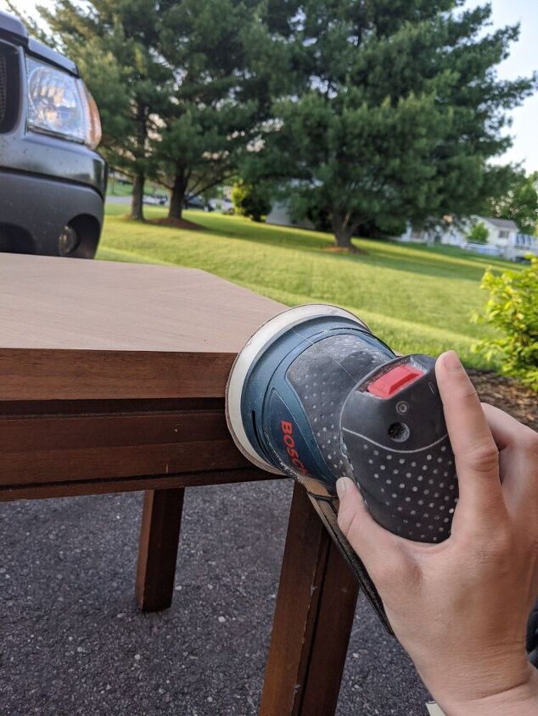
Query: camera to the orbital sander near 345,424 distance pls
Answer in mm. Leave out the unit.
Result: 478
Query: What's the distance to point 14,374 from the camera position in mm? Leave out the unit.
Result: 507
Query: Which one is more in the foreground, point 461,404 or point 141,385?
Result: point 461,404
